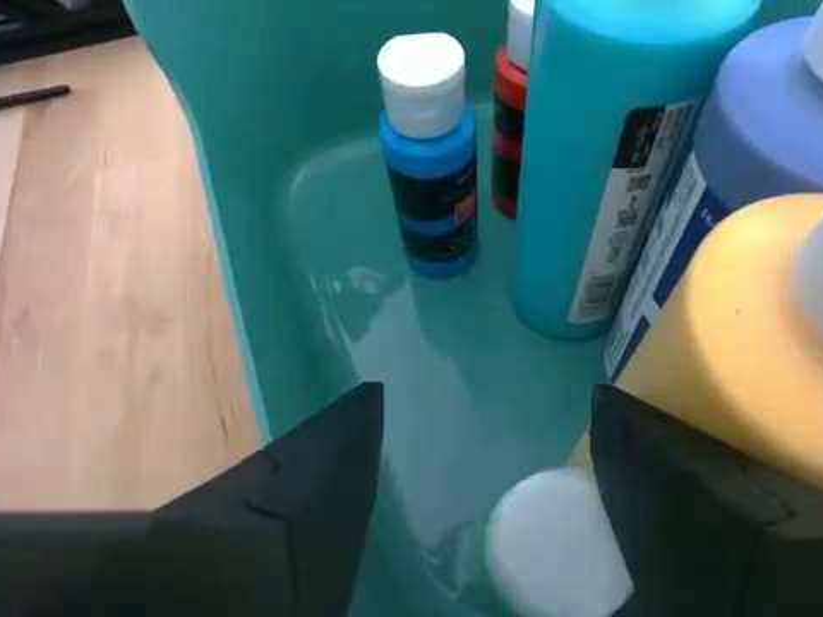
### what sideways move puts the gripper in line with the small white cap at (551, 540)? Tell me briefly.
For the small white cap at (551, 540): 0.4 in right.

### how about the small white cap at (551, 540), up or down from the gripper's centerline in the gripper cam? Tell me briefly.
Looks like down.

